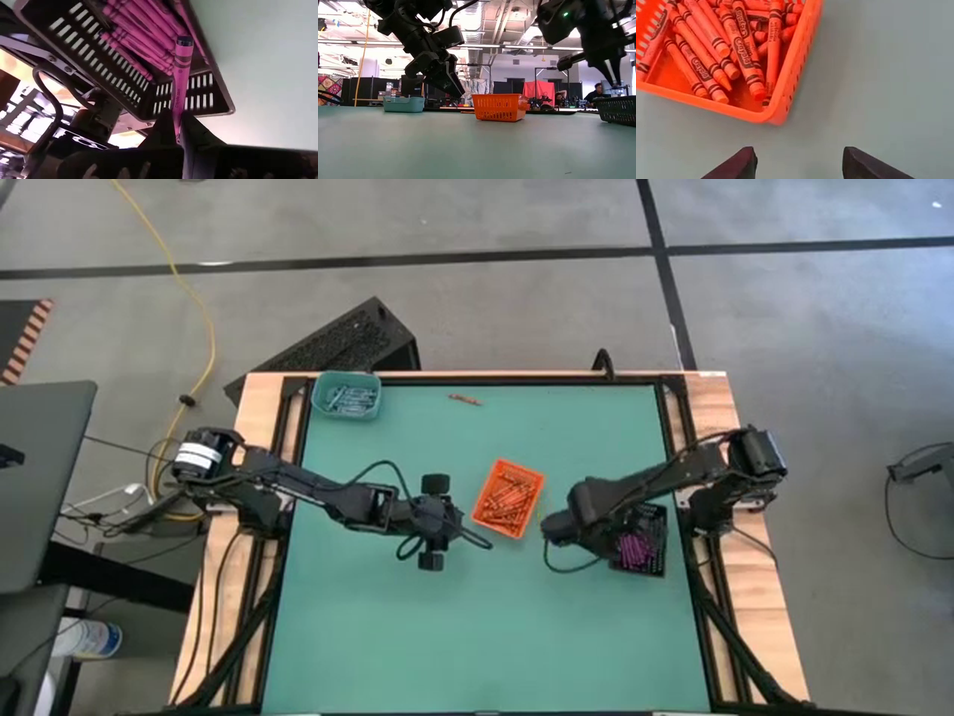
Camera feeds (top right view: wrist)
my fingertips and the orange basket located at (801,42): how far apart?
Answer: Roughly 6.0 centimetres.
